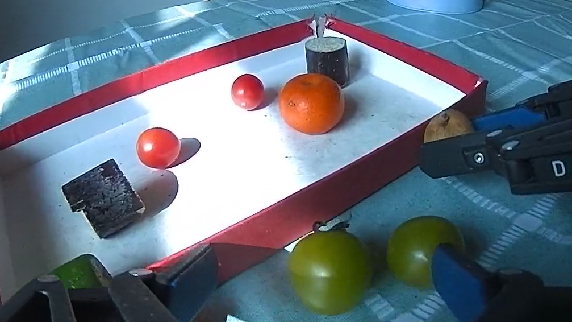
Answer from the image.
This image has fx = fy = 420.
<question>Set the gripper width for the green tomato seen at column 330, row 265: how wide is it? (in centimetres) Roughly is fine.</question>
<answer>I'd estimate 3 centimetres.</answer>
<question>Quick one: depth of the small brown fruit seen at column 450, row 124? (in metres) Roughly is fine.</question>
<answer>I'd estimate 0.21 metres.</answer>
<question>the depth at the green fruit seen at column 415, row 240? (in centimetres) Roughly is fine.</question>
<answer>About 16 centimetres from the camera.</answer>
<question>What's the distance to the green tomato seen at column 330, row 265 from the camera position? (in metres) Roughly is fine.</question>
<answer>About 0.15 metres from the camera.</answer>
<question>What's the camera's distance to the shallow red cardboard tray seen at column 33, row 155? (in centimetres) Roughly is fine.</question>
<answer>25 centimetres, roughly.</answer>
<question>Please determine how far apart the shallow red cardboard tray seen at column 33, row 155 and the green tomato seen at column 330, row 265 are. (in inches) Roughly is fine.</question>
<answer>Around 9 inches.</answer>
